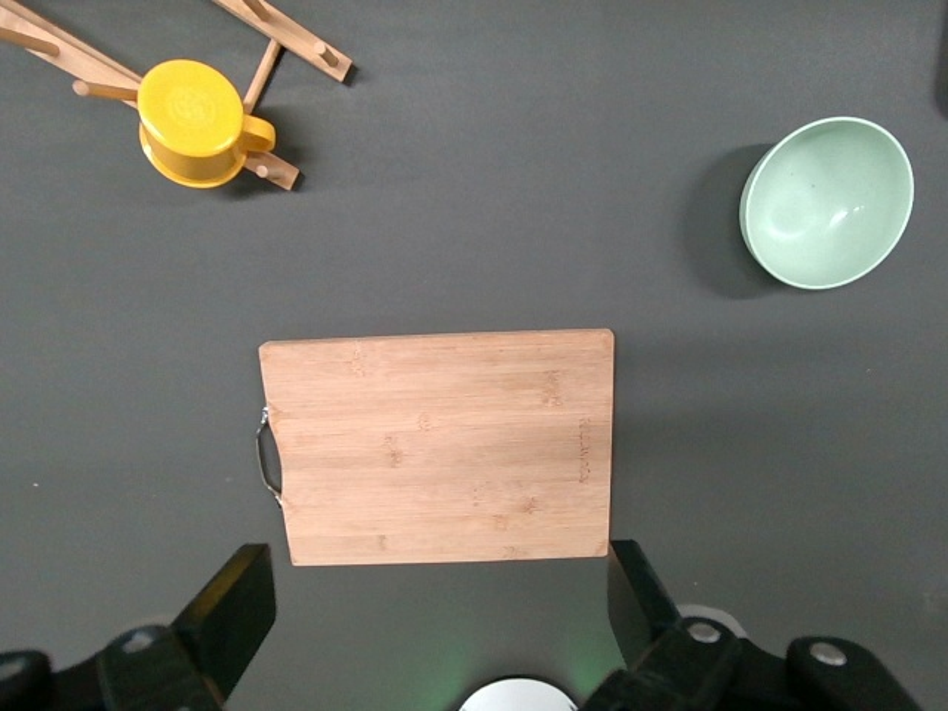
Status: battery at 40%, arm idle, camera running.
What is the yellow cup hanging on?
A wooden rack with pegs
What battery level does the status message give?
The battery level is 40%.
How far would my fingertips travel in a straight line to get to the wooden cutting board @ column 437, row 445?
15.7 inches
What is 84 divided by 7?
84 divided by 7 is 12.
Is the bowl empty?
Yes, the bowl is empty.
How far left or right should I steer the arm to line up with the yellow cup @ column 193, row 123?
Left 7.4 inches
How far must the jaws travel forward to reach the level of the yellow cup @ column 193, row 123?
9.8 inches
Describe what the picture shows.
A robot gripper is above a grey surface holding a wooden cutting board with a metal handle, a pale green bowl, and a yellow cup on a wooden peg rack.
